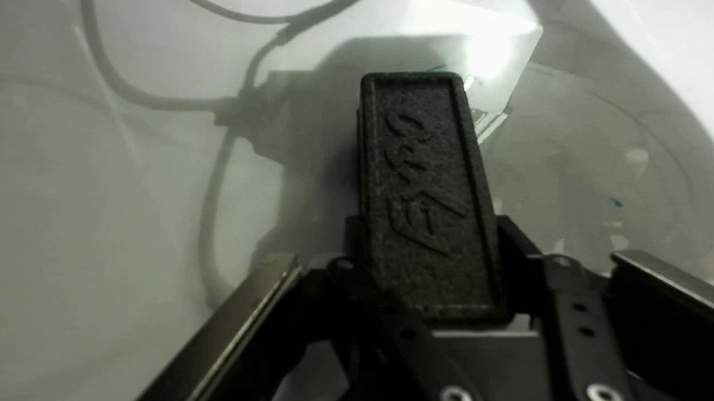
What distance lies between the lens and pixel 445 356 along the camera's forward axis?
7.7 centimetres

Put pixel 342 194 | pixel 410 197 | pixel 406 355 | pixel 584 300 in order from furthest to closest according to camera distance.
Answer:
pixel 342 194 → pixel 410 197 → pixel 584 300 → pixel 406 355

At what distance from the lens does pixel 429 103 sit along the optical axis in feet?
0.570

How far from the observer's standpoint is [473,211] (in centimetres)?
14.9

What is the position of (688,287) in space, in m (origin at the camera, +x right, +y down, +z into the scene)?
(0.089, 0.023, 0.111)

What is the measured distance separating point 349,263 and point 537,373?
57 mm

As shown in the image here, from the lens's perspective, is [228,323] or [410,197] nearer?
[228,323]

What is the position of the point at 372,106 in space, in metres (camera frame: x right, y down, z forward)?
(0.006, -0.039, 0.170)

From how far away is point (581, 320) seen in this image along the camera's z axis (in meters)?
0.091

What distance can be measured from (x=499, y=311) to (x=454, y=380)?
6.3 cm

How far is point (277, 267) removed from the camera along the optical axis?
0.384 feet

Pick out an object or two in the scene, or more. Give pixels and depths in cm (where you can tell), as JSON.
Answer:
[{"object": "glossy white bench", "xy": [110, 194]}, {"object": "black EXPO eraser", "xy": [423, 194], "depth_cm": 15.2}]

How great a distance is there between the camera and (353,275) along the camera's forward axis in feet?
0.382

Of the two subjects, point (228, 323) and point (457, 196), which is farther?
point (457, 196)

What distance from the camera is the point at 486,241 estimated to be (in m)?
0.141

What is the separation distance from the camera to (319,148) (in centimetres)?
19.9

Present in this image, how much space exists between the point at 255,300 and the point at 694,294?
0.112 meters

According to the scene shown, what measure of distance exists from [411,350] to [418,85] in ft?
0.415
